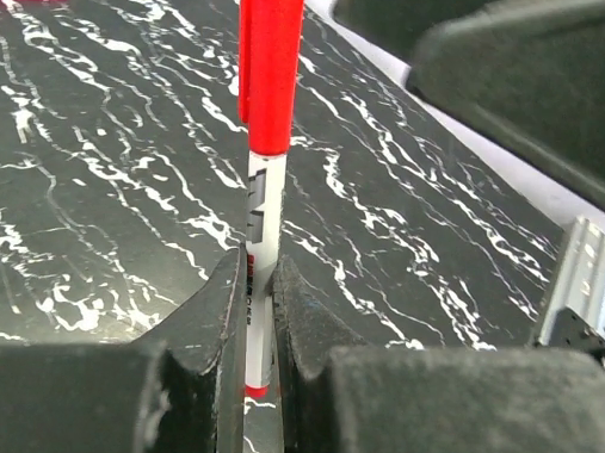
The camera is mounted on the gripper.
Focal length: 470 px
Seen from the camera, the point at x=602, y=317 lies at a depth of 60 cm.
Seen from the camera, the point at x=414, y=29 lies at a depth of 15 cm.
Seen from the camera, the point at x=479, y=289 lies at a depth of 53 cm.
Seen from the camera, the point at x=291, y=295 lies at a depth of 11 cm.
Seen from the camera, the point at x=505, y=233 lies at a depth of 60 cm.
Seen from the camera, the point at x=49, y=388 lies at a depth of 3 cm.
